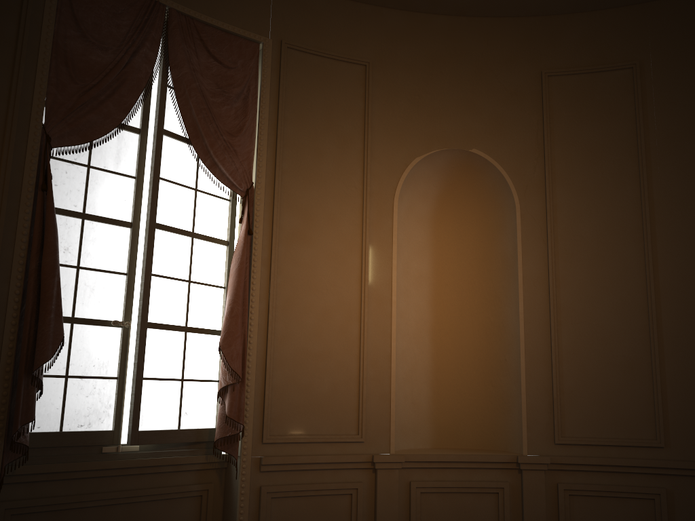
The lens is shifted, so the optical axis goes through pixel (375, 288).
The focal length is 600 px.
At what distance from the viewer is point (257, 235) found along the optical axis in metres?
4.02

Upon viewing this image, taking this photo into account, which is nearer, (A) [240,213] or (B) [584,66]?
(A) [240,213]

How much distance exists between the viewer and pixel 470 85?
4688 mm

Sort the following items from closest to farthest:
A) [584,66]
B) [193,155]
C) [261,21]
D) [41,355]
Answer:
[41,355] → [193,155] → [261,21] → [584,66]

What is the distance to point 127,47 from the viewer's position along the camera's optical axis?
11.8 feet

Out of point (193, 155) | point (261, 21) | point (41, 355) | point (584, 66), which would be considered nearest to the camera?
point (41, 355)

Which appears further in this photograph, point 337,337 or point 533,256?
point 533,256

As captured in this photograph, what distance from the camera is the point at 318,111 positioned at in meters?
4.37

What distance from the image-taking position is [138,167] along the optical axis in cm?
380

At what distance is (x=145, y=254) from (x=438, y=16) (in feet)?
9.64

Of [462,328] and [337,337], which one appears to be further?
[462,328]

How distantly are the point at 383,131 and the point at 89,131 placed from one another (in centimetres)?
203

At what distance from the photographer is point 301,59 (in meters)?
4.38

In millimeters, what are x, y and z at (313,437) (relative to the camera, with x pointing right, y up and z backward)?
(-409, -982, -3965)

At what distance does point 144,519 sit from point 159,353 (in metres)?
0.98

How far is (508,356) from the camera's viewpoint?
451cm

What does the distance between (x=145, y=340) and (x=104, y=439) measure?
23.8 inches

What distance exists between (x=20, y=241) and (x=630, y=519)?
4.05 metres

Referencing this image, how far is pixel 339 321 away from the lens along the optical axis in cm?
417

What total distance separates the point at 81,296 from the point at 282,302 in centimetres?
121

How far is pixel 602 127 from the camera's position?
4520 mm

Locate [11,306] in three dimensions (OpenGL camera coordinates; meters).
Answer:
(-1.82, -0.09, -3.02)

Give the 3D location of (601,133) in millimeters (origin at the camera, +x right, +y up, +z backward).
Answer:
(1698, 1158, -4515)
